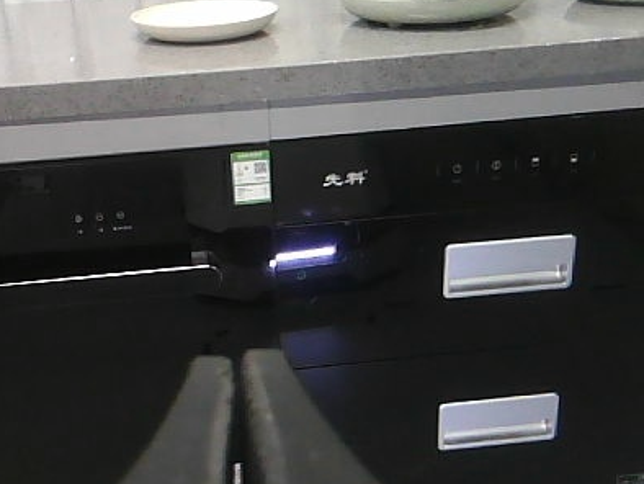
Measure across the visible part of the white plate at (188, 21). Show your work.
True span ≈ 17.0 cm
Endpoints: (138, 25), (272, 16)
Span in the image = √((272 - 138)² + (25 - 16)²) = 134 px
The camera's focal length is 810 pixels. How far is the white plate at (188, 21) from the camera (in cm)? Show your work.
Distance = focal length × true span / span in the image = 810 × 17.0 / 134 = 102.8 cm
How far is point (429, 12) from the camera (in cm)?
102.9
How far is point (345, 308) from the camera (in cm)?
102.8
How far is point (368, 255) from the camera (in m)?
1.01
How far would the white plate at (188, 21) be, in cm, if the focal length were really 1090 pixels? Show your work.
Distance = focal length × true span / span in the image = 1090 × 17.0 / 134 = 138.3 cm
